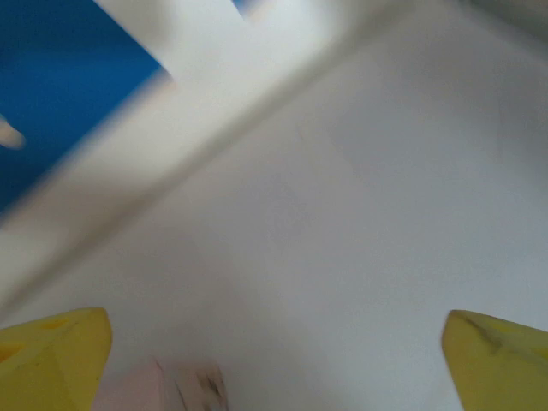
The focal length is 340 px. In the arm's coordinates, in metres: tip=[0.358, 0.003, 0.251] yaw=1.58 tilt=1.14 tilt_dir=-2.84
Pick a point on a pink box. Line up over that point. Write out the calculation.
Pink box: at (158, 390)
Spot straight below the gripper: (434, 390)
Error right in the image ≈ -0.206 m
Error up in the image ≈ 0.002 m
Image right, in the arm's axes = (cos(yaw), sin(yaw)) = (cos(1.58), sin(1.58)) = (-0.009, 1.000)
Image up, in the arm's axes = (-sin(yaw), cos(yaw)) = (-1.000, -0.009)
Move = error right · image right + error up · image up = -0.206 · (-0.009, 1.000) + 0.002 · (-1.000, -0.009) = (0.000, -0.206) m
Goal = tip + move = (0.358, 0.003) + (0.000, -0.206) = (0.358, -0.203) m
Length of the move = √(0.000² + (-0.206)²) = 0.206 m
Lined up before moving (within 0.02 m)? 0.206 ≥ 0.02, so no
